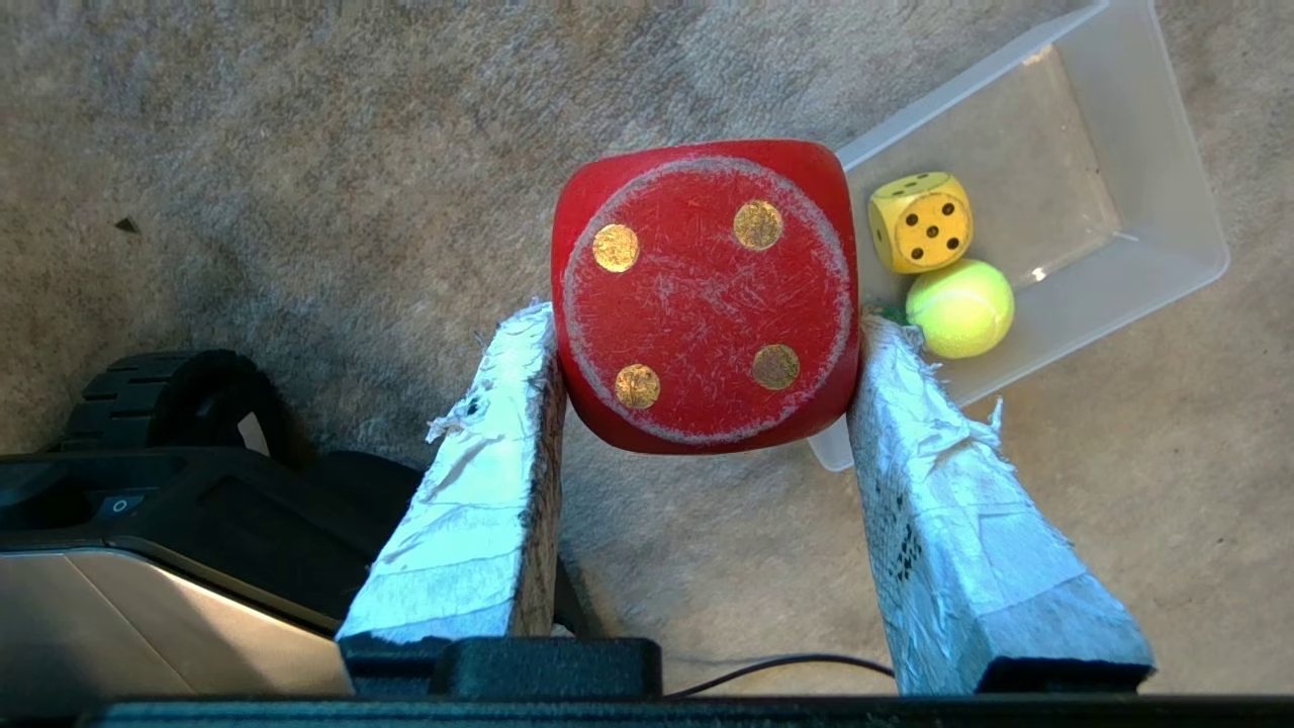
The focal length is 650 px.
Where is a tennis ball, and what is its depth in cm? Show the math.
Location: (958, 296)
Opposite edges: (946, 267), (978, 354)
Size in pixels = sqrt((978 - 946)^2 + (354 - 267)^2) = 93 px
Actual size: about 6.0 cm
Distance from the camera = focal length * actual size / size in pixels = 650 * 6.0 / 93 = 41.9 cm
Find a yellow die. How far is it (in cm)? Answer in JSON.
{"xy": [918, 210], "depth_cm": 38.8}
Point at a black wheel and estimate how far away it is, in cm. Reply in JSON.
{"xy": [173, 397], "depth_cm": 40.3}
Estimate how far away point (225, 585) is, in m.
0.274
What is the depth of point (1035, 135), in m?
0.419
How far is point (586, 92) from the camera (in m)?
0.413
